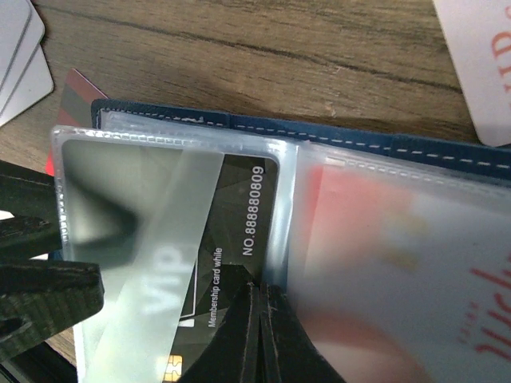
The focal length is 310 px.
### how far to the dark grey VIP card at pixel x=235, y=238 from gripper tips in each direction
Use a full sentence.
In the tool frame, the dark grey VIP card at pixel x=235, y=238 is offset from the fingertips by 0.7 cm left, 2.1 cm up and 0.4 cm forward.

### Report fingertip-to-white VIP card at pixel x=476, y=27 range. Reply in plain English.
Straight-line range from the fingertips to the white VIP card at pixel x=476, y=27: 8.7 cm.

